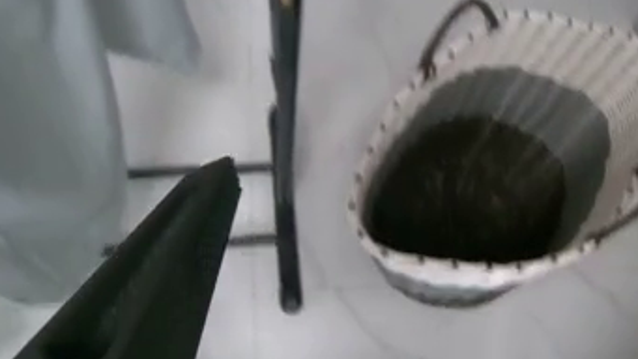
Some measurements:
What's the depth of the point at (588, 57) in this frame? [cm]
88.2 centimetres
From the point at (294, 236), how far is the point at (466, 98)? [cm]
40.2 centimetres
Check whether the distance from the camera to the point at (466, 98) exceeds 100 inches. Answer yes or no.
no
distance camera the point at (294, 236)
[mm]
1133 millimetres
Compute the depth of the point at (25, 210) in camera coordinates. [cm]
62.5 centimetres
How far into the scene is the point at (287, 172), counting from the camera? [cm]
98.6 centimetres
